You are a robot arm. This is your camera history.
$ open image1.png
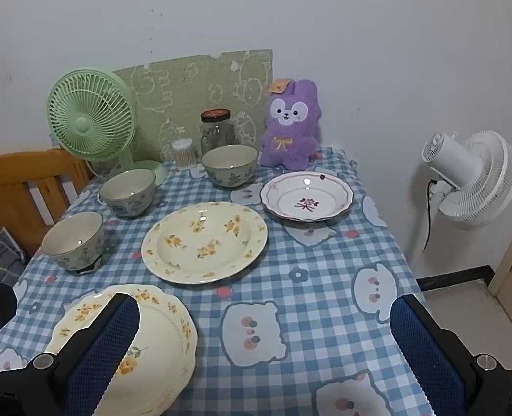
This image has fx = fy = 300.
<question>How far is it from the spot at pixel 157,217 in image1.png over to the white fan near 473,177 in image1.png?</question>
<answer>0.769 metres</answer>
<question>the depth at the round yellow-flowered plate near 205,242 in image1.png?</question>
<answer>0.510 metres</answer>
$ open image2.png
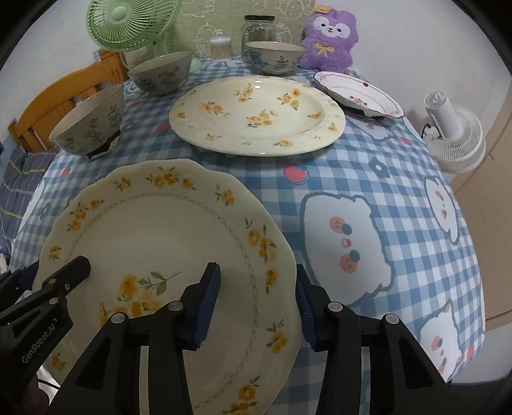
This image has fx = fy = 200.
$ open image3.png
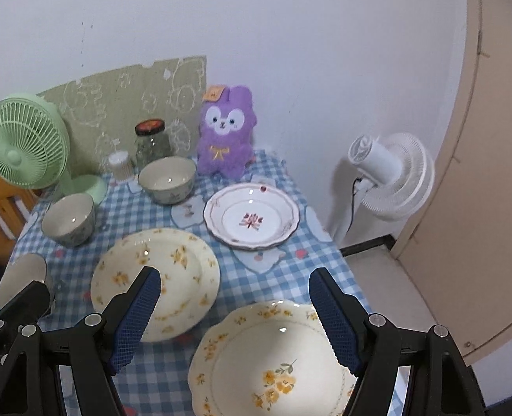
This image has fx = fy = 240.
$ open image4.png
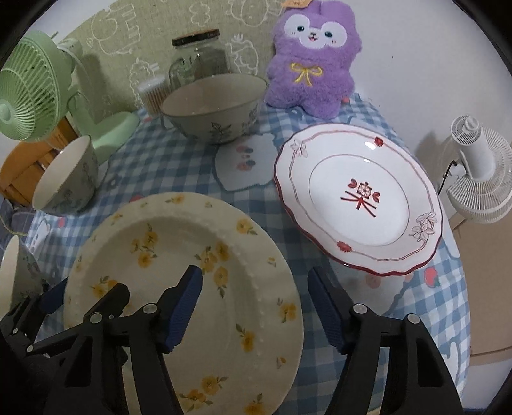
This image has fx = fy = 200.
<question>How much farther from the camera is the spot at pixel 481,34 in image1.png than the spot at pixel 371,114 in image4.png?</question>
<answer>0.335 metres</answer>
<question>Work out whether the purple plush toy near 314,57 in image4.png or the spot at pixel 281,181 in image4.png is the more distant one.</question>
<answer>The purple plush toy near 314,57 in image4.png</answer>
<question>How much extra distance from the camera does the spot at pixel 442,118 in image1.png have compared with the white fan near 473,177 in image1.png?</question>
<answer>0.129 metres</answer>
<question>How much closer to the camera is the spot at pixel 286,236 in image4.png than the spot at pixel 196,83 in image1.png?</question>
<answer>0.548 metres</answer>
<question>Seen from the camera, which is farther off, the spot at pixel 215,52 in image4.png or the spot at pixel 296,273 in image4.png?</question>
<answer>The spot at pixel 215,52 in image4.png</answer>
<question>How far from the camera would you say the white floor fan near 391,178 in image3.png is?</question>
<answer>0.631 metres</answer>
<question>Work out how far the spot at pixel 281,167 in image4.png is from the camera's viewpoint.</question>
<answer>0.165 metres</answer>
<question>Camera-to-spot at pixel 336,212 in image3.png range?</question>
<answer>0.995 metres</answer>
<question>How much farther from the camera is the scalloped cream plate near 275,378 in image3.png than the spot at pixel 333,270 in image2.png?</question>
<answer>0.109 metres</answer>
